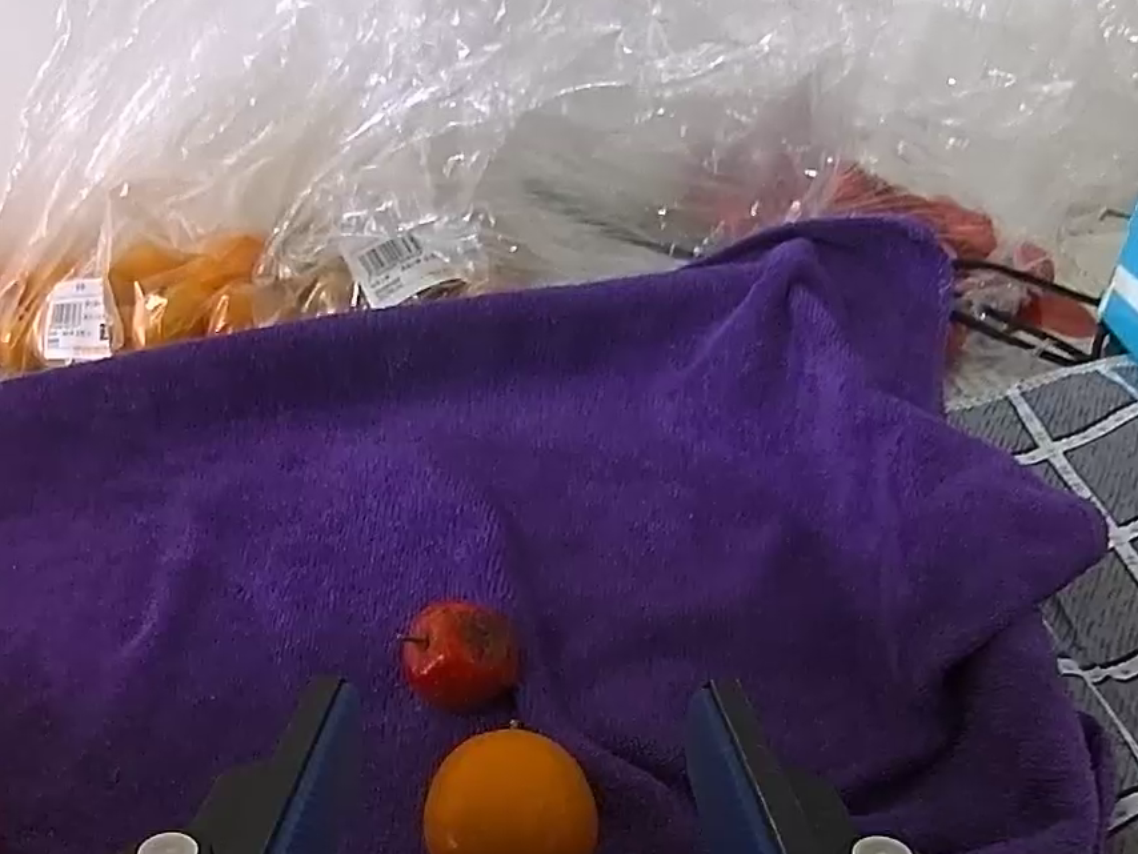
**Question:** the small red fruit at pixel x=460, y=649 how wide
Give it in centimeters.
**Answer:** ~2.5 cm

